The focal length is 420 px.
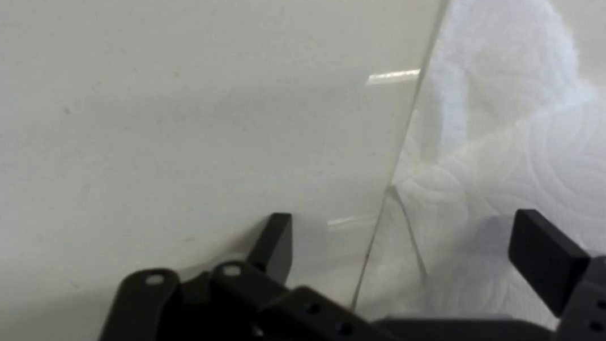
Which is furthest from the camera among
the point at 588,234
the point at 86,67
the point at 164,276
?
the point at 588,234

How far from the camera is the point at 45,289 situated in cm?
14.6

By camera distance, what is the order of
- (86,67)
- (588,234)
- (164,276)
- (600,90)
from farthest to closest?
1. (588,234)
2. (600,90)
3. (86,67)
4. (164,276)

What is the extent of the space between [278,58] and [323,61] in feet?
0.049

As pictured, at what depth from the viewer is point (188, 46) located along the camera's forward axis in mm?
132

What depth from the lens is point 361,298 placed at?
0.561 feet

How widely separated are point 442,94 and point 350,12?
0.045 metres

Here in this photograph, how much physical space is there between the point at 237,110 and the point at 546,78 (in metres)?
0.118

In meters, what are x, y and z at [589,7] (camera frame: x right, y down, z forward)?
(0.107, -0.061, 0.152)

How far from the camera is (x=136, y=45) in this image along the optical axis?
0.424 ft

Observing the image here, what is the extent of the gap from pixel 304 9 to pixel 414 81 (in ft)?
0.151

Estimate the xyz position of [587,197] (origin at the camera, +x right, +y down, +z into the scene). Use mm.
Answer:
(125, 12, 178)

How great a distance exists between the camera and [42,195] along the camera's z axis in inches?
5.39

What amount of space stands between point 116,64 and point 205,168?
0.042 meters

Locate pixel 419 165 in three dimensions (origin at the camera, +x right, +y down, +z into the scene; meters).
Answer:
(0.045, -0.002, 0.158)

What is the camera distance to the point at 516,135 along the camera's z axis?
0.162 metres

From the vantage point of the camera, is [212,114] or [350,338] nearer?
[350,338]

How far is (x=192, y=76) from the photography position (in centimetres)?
13.4

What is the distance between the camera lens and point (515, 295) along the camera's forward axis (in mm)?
187

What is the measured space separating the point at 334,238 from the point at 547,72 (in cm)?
10.4

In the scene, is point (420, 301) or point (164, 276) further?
point (420, 301)

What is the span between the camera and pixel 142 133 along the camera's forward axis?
137 mm

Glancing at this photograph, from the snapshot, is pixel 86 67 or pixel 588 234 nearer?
pixel 86 67
